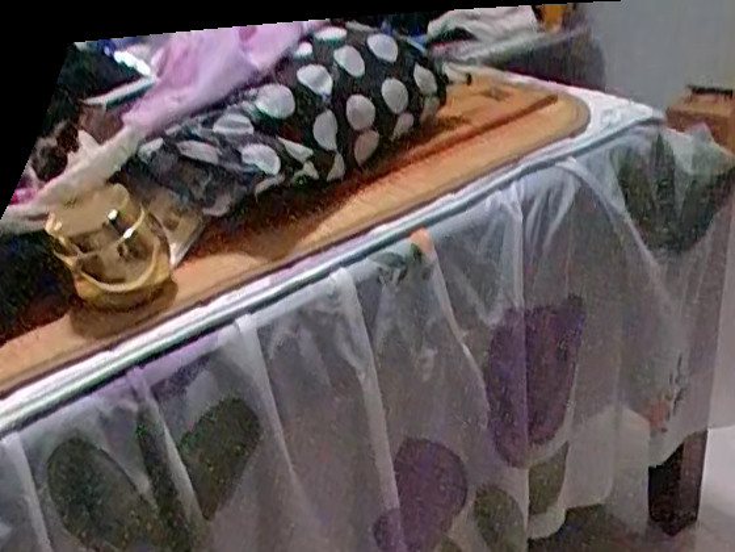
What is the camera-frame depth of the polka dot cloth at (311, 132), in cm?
61.4
